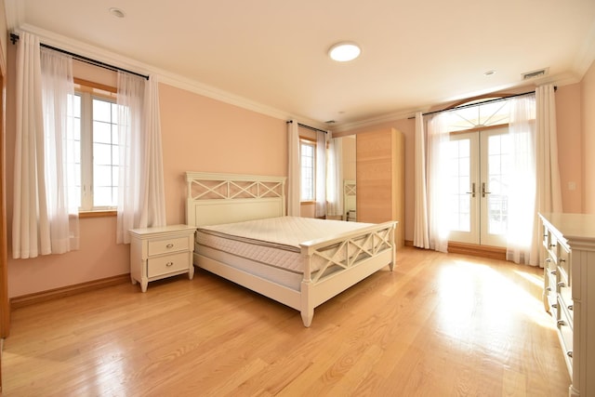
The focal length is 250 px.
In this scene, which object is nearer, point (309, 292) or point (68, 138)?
point (309, 292)

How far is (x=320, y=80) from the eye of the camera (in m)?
3.57

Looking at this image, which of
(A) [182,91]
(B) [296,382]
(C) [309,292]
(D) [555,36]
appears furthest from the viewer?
(A) [182,91]

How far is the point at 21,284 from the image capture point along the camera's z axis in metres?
2.42

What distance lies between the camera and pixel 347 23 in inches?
92.7

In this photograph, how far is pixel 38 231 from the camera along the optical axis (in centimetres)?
242

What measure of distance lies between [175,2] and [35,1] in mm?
1166

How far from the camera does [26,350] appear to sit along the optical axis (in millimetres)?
1744

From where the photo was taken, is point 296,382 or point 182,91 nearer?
point 296,382

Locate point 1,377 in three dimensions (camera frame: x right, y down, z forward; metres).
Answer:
(-1.72, 1.04, 1.44)

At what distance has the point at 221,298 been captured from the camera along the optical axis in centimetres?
263

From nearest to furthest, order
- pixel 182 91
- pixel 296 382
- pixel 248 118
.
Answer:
pixel 296 382
pixel 182 91
pixel 248 118

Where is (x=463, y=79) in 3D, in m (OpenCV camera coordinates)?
(2.36, -1.69, 3.52)

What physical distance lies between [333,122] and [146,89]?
385 centimetres

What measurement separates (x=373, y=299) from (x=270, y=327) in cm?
114

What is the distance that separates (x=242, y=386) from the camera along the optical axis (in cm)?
143

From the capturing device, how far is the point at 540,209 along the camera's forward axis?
138 inches

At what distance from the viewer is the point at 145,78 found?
315 centimetres

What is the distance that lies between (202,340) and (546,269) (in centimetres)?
301

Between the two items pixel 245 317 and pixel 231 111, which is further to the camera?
pixel 231 111

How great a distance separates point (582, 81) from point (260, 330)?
5.00m

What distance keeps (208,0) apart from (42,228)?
2632 millimetres

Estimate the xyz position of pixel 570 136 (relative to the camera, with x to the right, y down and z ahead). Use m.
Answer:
(3.76, -0.86, 3.40)
